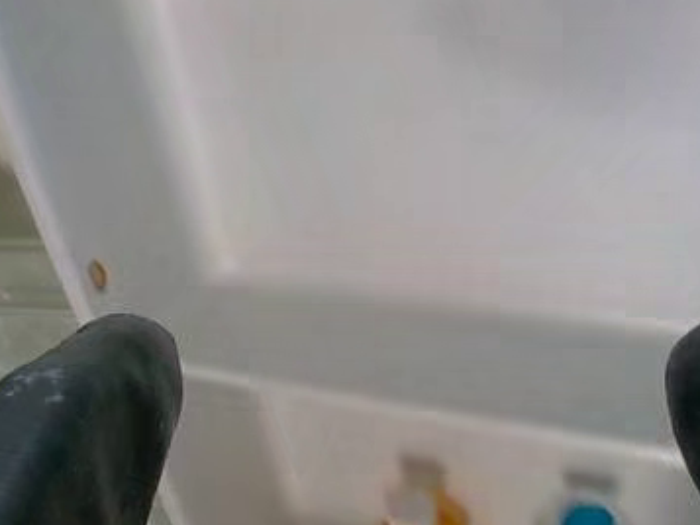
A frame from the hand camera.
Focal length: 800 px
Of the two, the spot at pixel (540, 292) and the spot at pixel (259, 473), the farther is the spot at pixel (259, 473).
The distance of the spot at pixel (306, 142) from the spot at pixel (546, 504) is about 0.262 meters.
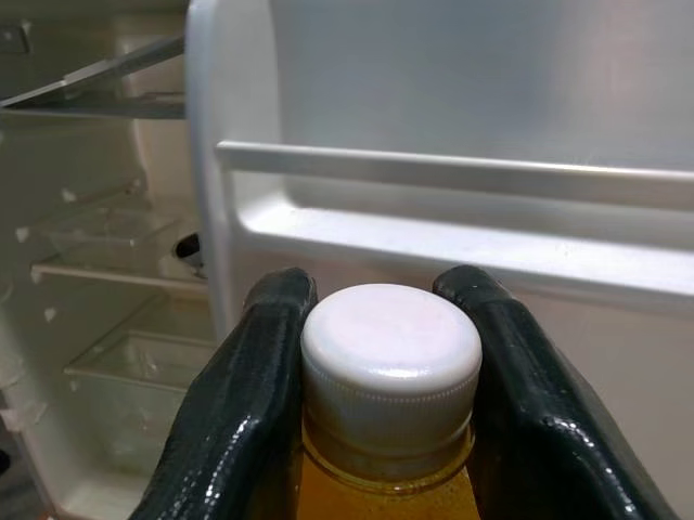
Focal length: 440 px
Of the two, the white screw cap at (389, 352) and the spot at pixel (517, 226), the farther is the spot at pixel (517, 226).
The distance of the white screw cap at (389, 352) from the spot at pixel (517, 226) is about 0.146 meters.
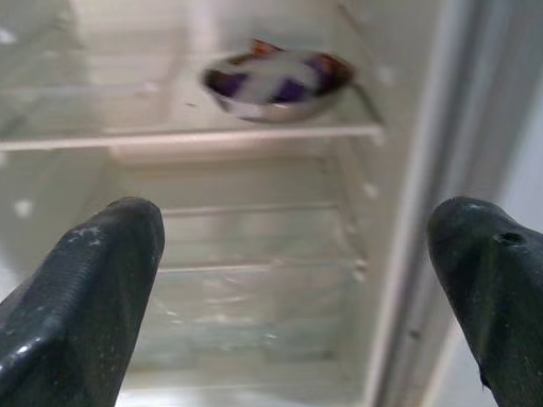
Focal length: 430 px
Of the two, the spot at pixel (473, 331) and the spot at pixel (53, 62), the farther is the spot at pixel (53, 62).
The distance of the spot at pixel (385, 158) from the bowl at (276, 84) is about 0.130 meters.
